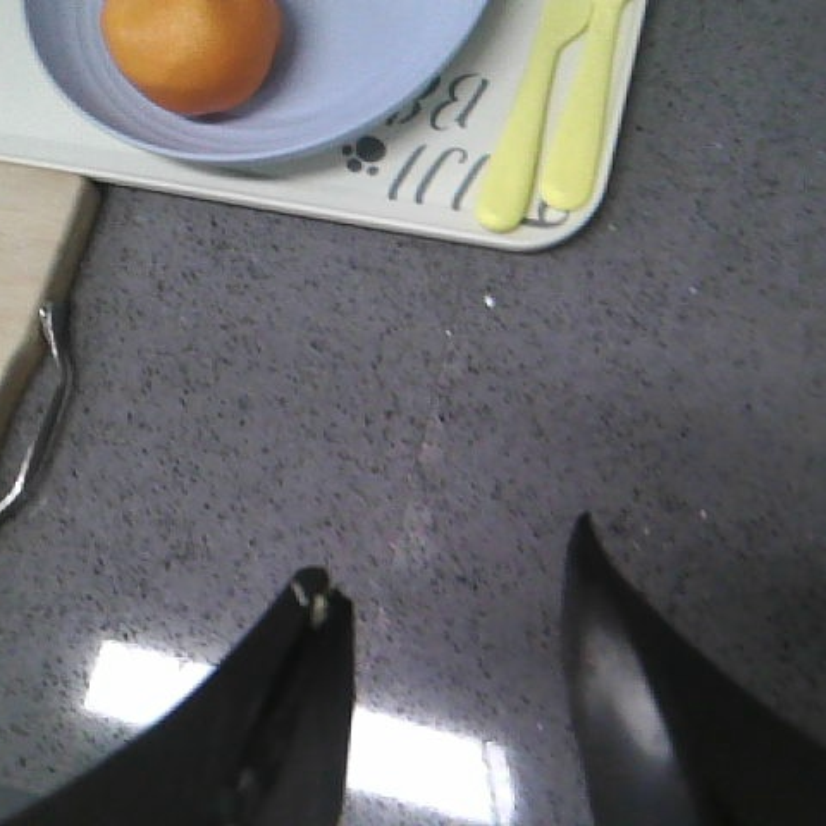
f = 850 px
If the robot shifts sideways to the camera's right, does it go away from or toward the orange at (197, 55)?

away from

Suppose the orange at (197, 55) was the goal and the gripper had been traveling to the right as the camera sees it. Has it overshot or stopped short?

overshot

